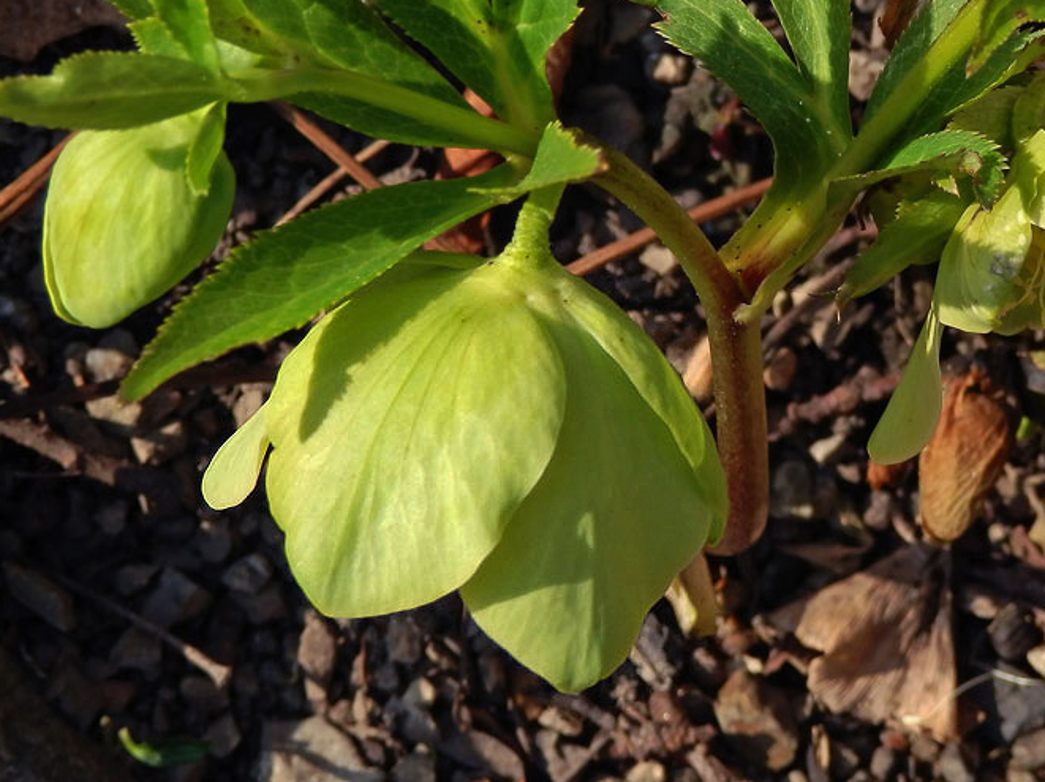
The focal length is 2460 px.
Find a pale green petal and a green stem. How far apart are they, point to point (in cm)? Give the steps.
Pale green petal: at (590, 528), depth ≈ 21.6 cm
Green stem: at (721, 346), depth ≈ 24.6 cm
Gap in the image plane ≈ 1.6 cm
Depth gap = 24.6 - 21.6 = 3.0 cm
Total distance = √(gap in the image plane² + depth gap²) = √(1.6² + 3.0²) = 3.4 cm
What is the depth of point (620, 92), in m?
0.323
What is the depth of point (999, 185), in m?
0.238
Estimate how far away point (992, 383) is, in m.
0.317
